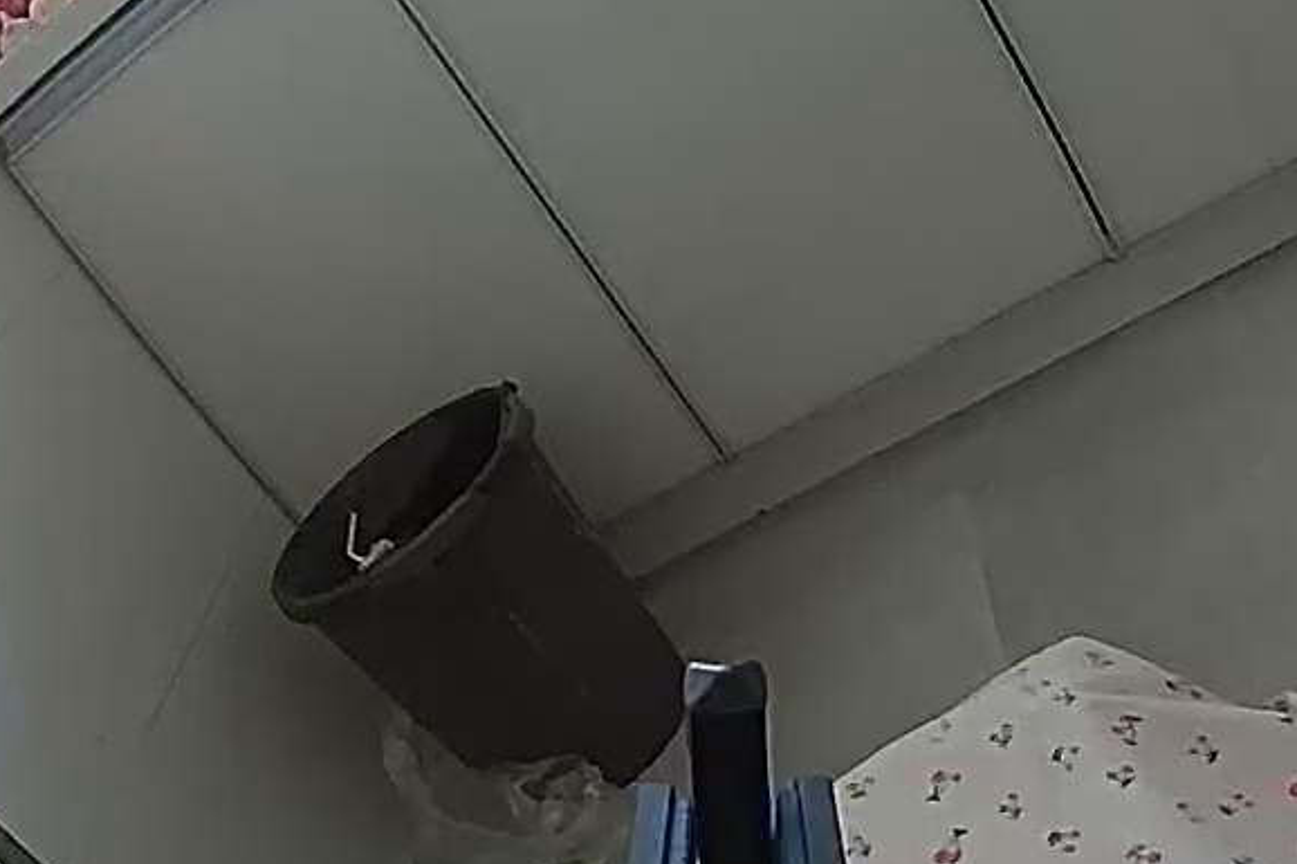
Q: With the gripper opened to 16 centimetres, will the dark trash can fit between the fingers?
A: No.
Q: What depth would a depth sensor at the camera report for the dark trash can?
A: Approx. 99.8 centimetres.
